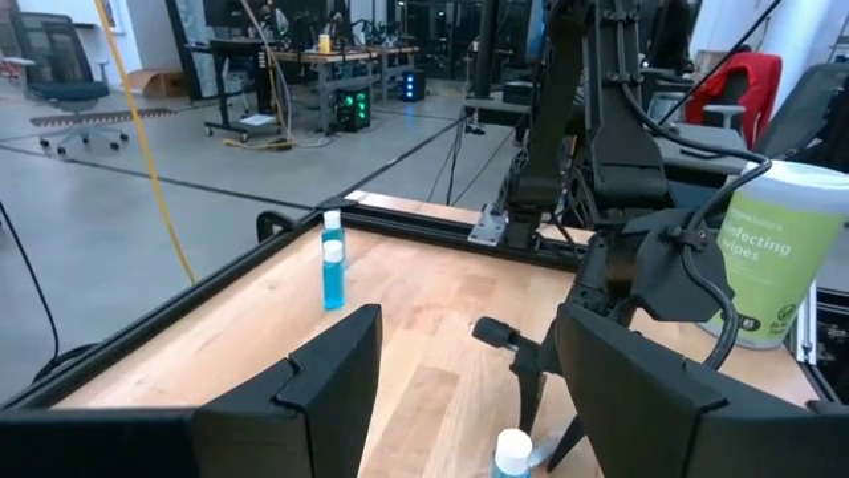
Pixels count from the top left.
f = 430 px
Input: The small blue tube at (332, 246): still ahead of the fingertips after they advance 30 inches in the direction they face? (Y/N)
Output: N
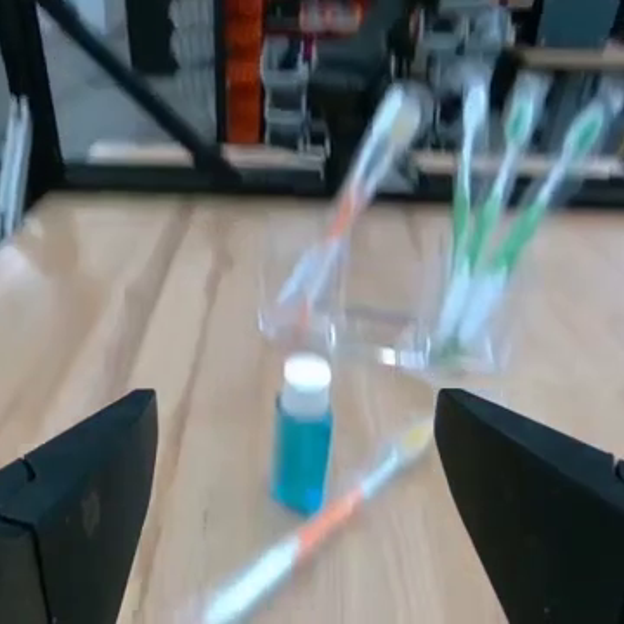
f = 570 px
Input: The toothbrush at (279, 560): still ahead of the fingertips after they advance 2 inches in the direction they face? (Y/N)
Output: Y
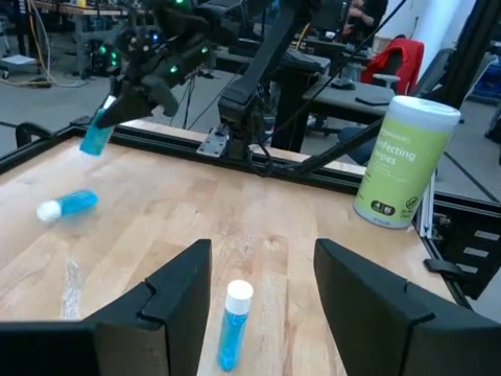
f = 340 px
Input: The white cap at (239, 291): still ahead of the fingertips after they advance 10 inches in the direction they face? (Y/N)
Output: N
